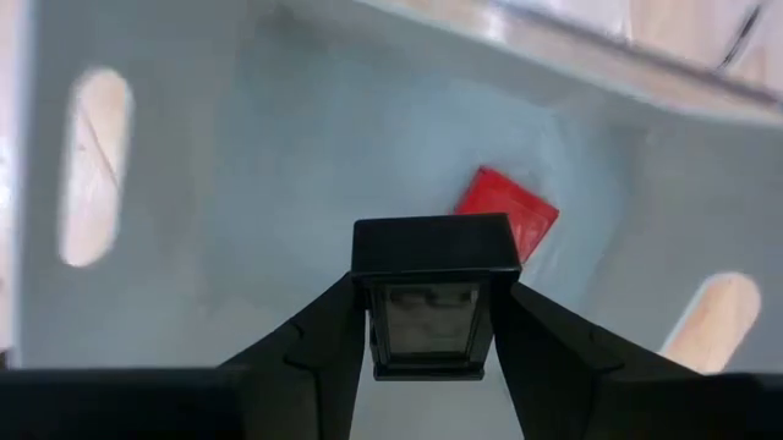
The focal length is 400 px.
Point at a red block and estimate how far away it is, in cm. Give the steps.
Pixel: (496, 194)
Edge pixels: (470, 186), (542, 238)
Span in pixels = √((542 - 470)² + (238 - 186)²) = 89 px
True span ≈ 3.8 cm
Depth = focal length · true span / span in pixels = 400 · 3.8 / 89 = 17.1 cm
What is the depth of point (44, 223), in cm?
18.2
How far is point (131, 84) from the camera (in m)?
0.164
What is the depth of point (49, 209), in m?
0.180
